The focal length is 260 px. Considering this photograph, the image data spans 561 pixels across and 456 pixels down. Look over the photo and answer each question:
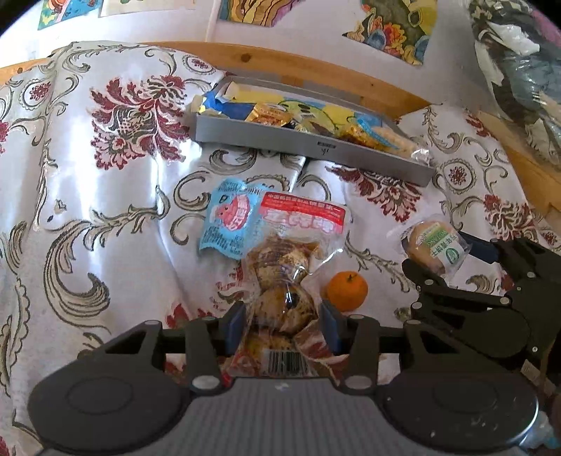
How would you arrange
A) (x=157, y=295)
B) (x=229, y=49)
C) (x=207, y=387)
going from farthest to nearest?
(x=229, y=49) → (x=157, y=295) → (x=207, y=387)

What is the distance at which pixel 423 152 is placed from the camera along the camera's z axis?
0.324 m

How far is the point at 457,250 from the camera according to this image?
189 mm

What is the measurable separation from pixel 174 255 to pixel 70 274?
0.094 metres

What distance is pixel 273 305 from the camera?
13.5 centimetres

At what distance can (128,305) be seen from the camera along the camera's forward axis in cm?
15.5

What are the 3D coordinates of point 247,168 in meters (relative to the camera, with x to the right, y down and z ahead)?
(-0.045, -0.094, 0.315)

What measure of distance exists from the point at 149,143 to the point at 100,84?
0.444 ft

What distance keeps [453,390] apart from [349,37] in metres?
0.689

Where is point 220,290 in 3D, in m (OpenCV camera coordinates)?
(-0.052, 0.038, 0.209)

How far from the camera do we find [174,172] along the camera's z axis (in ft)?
0.904

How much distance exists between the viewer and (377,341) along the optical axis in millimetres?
80

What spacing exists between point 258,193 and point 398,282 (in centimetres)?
17.5

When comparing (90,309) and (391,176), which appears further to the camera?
(391,176)

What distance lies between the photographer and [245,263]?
0.157 m

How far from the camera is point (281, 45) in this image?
47.1 cm

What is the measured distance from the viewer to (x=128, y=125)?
25.0 cm

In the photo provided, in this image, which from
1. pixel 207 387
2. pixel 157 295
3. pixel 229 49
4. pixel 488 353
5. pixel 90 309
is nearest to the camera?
pixel 207 387

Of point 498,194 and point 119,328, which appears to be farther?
point 498,194

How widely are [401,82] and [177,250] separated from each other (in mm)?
682

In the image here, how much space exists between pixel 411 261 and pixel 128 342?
0.703 ft

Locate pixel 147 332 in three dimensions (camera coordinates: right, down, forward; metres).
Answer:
(-0.049, 0.032, 0.081)

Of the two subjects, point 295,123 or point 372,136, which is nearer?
point 372,136
